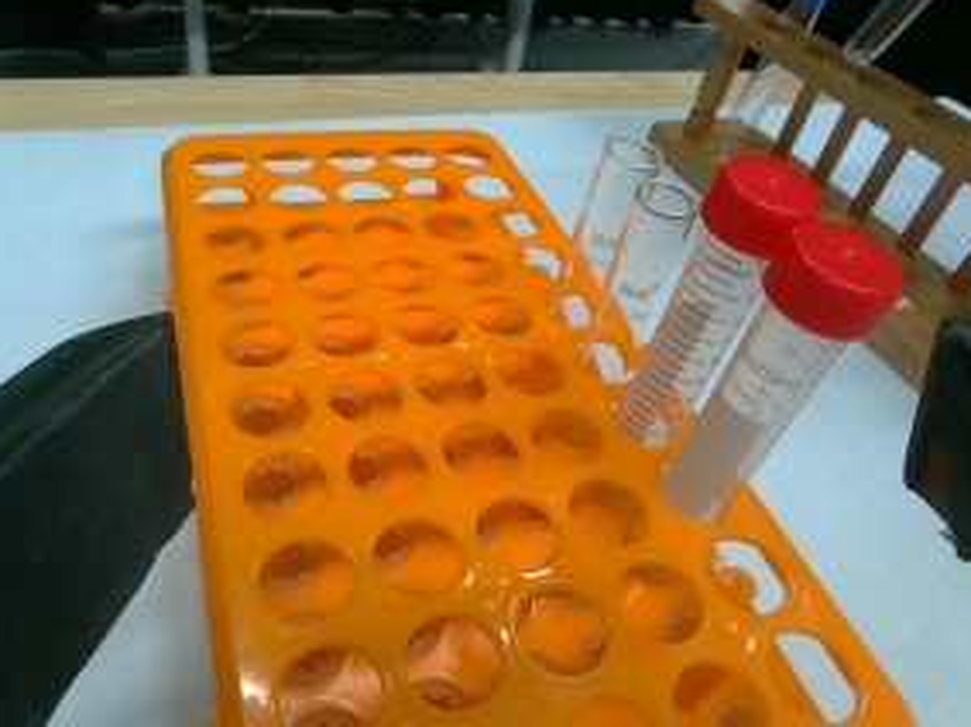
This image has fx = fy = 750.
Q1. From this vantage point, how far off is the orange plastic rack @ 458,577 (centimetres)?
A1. Roughly 14.9 centimetres.

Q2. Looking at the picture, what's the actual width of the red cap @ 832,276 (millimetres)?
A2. Roughly 19 millimetres.

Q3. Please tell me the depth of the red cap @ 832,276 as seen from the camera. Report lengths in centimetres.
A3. Roughly 12.2 centimetres.

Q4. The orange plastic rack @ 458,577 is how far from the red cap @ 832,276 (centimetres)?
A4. Roughly 9.0 centimetres.

